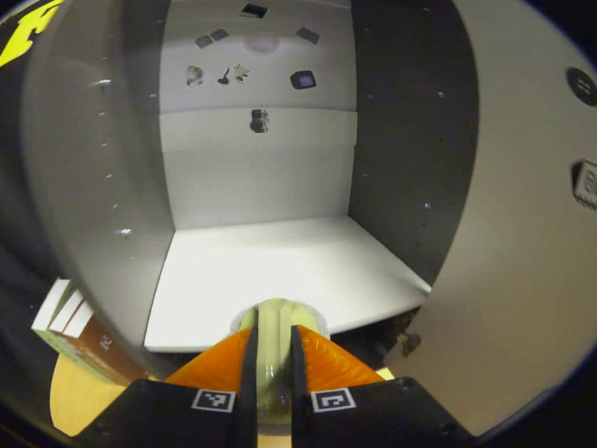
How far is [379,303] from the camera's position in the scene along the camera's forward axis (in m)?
0.269

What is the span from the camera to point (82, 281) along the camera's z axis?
118 mm

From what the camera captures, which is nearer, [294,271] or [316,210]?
[294,271]

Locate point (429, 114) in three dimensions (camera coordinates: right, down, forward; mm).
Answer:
(176, -157, 255)

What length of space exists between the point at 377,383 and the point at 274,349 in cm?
6.0

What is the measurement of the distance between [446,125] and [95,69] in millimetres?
368

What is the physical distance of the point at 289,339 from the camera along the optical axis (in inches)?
4.83

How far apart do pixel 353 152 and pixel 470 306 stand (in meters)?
0.378

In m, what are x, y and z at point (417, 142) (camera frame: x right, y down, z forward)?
(0.168, -0.124, 0.292)

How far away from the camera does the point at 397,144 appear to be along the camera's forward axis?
0.335m

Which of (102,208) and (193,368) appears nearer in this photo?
(193,368)

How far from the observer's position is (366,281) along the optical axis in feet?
1.023

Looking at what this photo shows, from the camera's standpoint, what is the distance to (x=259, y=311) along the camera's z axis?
148 mm

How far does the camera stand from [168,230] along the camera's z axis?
0.374 m

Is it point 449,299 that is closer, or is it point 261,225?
point 449,299

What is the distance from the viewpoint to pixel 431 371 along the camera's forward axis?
0.777ft

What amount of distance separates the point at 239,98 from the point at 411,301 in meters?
0.439
